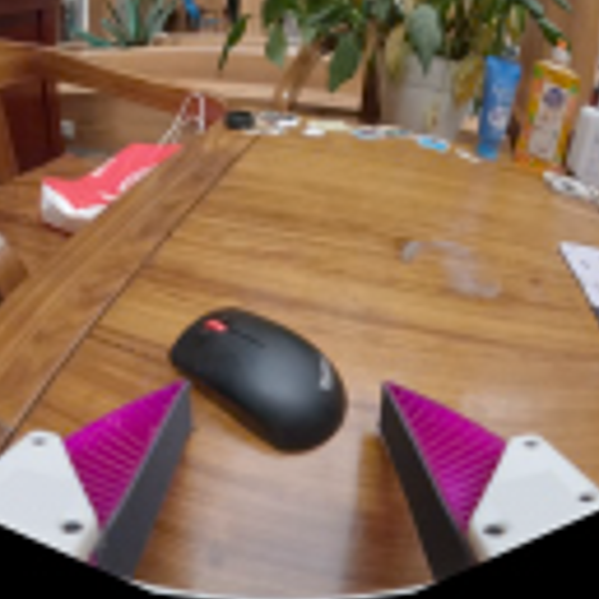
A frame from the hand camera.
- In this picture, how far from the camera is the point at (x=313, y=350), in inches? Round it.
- 8 inches
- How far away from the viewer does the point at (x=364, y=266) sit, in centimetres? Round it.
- 32 centimetres
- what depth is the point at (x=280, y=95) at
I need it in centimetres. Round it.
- 87 centimetres
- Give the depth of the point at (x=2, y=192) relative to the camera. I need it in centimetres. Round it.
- 72 centimetres
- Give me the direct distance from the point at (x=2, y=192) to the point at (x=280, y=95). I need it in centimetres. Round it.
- 70 centimetres
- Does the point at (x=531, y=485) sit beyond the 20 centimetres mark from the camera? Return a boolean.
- False
